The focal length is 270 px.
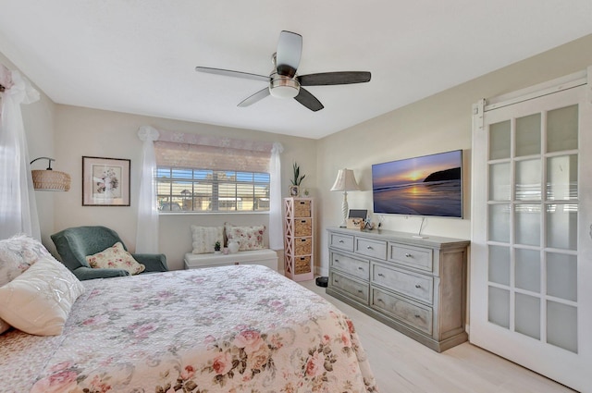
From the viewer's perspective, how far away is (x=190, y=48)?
80.1 inches

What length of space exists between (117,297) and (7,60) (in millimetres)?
2183

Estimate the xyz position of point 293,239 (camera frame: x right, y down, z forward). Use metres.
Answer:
(-0.04, 0.67, 4.27)

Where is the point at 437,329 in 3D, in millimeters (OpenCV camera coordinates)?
(1234, 1158, 2348)

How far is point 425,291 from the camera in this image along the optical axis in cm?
246

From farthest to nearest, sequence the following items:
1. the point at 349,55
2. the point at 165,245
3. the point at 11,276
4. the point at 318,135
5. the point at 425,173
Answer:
the point at 318,135 > the point at 165,245 > the point at 425,173 > the point at 349,55 > the point at 11,276

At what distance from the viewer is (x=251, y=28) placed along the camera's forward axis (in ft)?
5.87

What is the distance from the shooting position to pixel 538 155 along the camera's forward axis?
2051 mm

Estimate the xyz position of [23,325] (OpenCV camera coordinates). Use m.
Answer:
(-1.18, 0.56, 1.17)

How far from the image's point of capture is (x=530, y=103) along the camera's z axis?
2105 mm

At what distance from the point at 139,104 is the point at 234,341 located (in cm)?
314

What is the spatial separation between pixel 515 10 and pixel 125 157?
4108 millimetres

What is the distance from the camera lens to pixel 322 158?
15.7 ft

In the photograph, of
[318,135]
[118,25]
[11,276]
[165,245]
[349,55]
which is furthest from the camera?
[318,135]

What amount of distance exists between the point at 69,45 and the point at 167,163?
74.4 inches

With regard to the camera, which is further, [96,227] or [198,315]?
[96,227]

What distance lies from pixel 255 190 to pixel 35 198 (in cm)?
261

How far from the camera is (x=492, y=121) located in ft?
7.66

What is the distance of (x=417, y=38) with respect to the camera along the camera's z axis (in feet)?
6.20

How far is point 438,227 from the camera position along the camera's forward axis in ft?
9.21

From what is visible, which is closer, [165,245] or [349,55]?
[349,55]

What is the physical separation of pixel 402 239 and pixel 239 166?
2.66 metres
